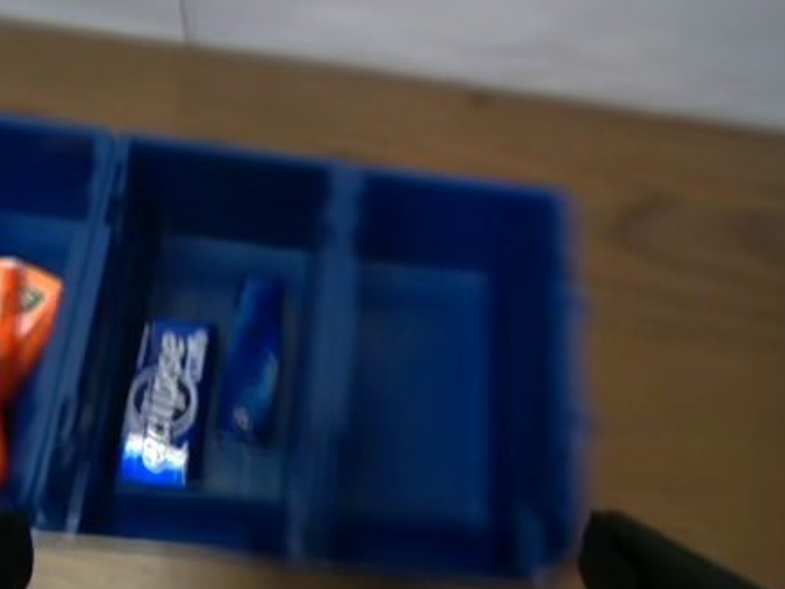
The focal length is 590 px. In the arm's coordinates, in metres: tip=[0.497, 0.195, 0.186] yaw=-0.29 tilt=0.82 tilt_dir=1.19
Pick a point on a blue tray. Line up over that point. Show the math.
Blue tray: at (559, 343)
Where the gripper would land: (276, 518)
Error right in the image ≈ 0.109 m
Error up in the image ≈ 0.070 m
Image right, in the arm's axes = (cos(yaw), sin(yaw)) = (cos(-0.29), sin(-0.29)) = (0.958, -0.286)
Image up, in the arm's axes = (-sin(yaw), cos(yaw)) = (0.286, 0.958)
Move = error right × image right + error up × image up = 0.109 × (0.958, -0.286) + 0.070 × (0.286, 0.958) = (0.124, 0.036) m
Goal = tip + move = (0.497, 0.195) + (0.124, 0.036) = (0.621, 0.231) m
Distance to move = √(0.124² + 0.036²) = 0.129 m
Lined up to begin with (within 0.02 m)? 0.129 ≥ 0.02, so no
